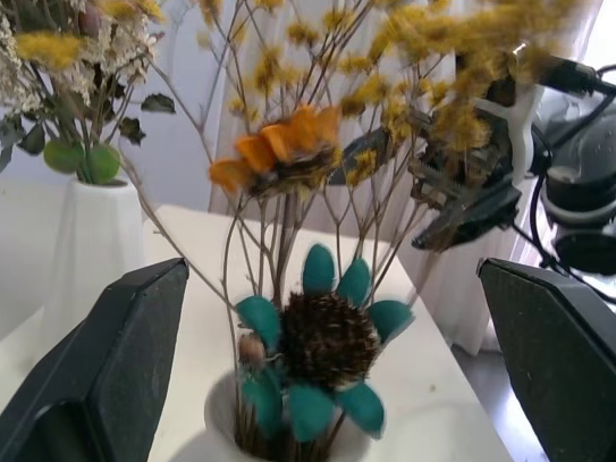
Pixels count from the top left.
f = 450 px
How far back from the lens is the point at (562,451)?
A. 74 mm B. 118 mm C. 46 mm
A.
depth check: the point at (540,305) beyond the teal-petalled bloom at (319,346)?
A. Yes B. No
B.
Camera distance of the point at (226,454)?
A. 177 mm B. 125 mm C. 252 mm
B.
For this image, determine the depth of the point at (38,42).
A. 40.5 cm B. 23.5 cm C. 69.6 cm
B.
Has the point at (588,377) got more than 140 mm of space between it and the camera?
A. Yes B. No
B.
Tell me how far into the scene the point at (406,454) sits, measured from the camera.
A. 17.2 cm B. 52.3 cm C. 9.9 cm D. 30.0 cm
D.
